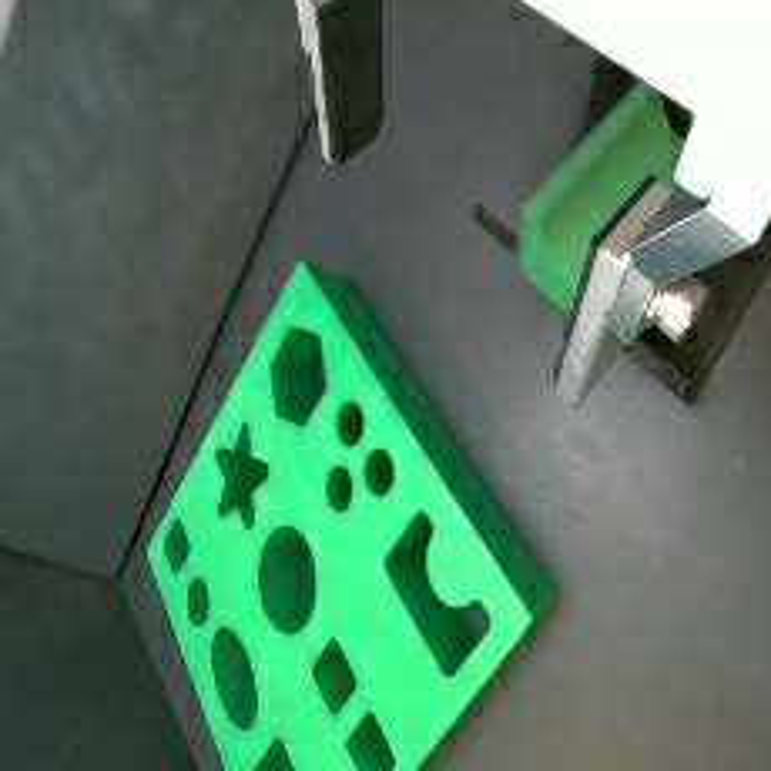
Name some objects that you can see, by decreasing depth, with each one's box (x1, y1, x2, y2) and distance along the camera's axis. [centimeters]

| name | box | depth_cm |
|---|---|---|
| green plastic block | [147, 265, 553, 771] | 32.9 |
| green plastic block | [520, 84, 684, 312] | 26.6 |

